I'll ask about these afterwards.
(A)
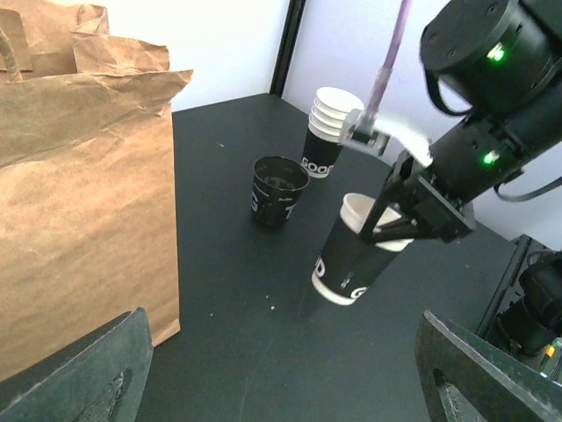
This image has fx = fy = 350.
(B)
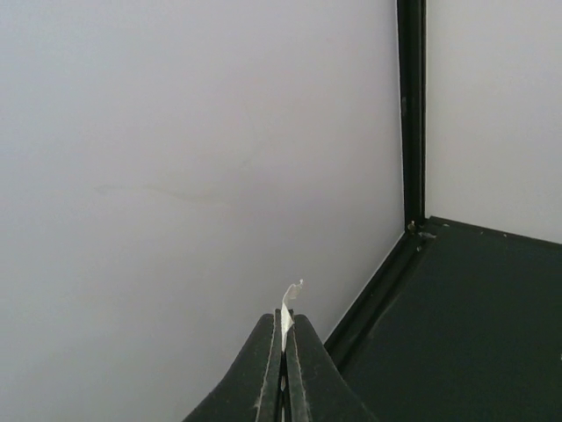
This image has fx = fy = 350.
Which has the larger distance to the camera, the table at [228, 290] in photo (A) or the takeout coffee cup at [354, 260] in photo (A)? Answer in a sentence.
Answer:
It's the table.
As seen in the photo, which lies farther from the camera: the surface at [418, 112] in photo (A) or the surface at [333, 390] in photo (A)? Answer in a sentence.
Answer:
The surface at [418, 112] in photo (A) is further.
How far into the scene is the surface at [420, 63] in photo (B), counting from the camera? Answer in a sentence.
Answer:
I'd estimate 49.7 centimeters.
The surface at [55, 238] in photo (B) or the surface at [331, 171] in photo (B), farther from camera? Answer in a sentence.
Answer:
The surface at [331, 171] in photo (B) is further away.
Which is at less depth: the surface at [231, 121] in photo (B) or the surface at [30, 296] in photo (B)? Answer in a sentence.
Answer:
The surface at [30, 296] in photo (B) sits closer.
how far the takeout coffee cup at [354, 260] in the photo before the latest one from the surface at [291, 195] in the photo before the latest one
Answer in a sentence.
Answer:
My estimate is 17.8 centimeters.
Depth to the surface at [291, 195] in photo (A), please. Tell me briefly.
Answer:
50.6 centimeters.
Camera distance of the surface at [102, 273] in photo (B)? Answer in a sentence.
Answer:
That's 23.4 centimeters.
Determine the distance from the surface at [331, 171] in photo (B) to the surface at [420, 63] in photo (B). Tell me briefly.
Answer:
Best guess: 22.9 centimeters.
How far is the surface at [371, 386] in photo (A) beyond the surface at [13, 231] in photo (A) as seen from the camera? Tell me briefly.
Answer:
By about 20.7 centimeters.
